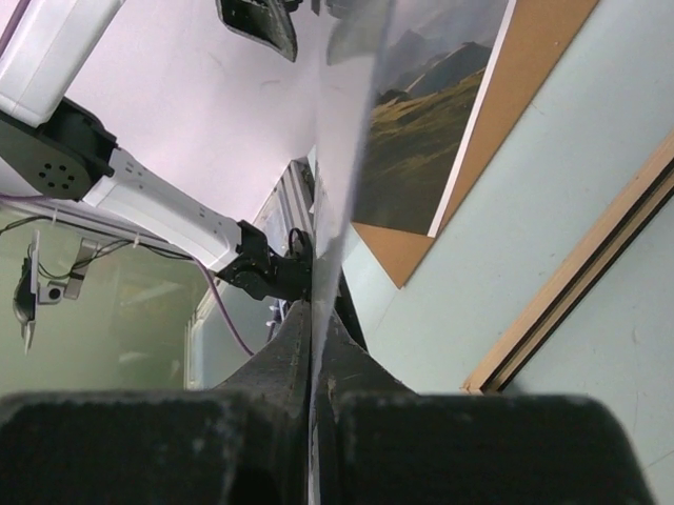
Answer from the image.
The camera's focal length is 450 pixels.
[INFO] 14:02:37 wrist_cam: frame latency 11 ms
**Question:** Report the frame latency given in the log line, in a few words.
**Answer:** 11 ms

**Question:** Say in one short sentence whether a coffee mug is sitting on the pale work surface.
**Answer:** No, there is no coffee mug on the work surface.

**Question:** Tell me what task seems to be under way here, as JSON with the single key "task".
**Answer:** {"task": "putting together a picture frame"}

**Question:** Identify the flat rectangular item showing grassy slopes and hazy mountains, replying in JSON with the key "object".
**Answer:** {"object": "landscape print"}

**Question:** Need depth of the plain brown backing panel seen at (518,95) from the camera. Report lengths in inches. Number only.
**Answer:** 18.1

**Question:** What distance is the spot at pixel (324,344) from the camera at? Report lengths in inches. Number only.
**Answer:** 4.0

